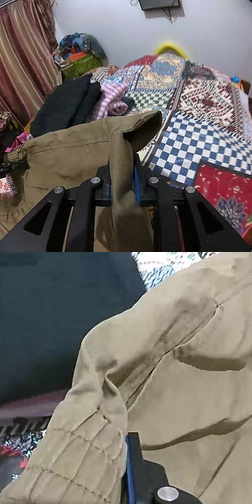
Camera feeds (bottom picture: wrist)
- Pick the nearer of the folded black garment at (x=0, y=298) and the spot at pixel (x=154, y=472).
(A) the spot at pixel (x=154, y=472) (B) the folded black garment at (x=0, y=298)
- (A) the spot at pixel (x=154, y=472)
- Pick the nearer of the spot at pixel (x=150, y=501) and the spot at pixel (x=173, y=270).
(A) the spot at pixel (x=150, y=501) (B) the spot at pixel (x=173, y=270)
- (A) the spot at pixel (x=150, y=501)
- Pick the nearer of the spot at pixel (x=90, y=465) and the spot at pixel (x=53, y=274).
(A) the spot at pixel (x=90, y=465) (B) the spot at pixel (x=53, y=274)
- (A) the spot at pixel (x=90, y=465)
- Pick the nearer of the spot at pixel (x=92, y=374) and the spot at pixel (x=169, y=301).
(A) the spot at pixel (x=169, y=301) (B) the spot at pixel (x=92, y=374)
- (B) the spot at pixel (x=92, y=374)
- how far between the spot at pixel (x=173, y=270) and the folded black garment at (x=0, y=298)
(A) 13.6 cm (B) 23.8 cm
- (B) 23.8 cm
